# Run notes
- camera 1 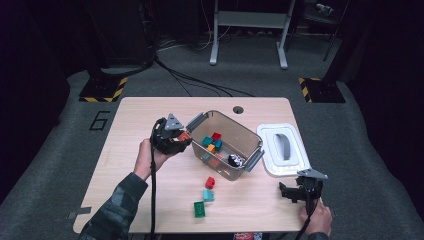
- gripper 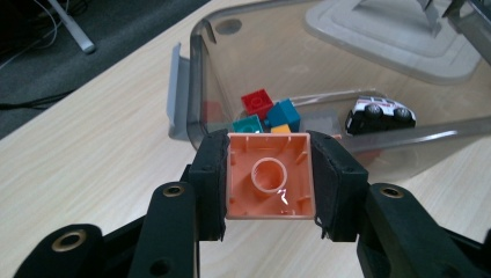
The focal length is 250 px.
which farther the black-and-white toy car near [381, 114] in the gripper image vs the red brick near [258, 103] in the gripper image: red brick
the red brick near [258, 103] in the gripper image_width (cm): 3.4
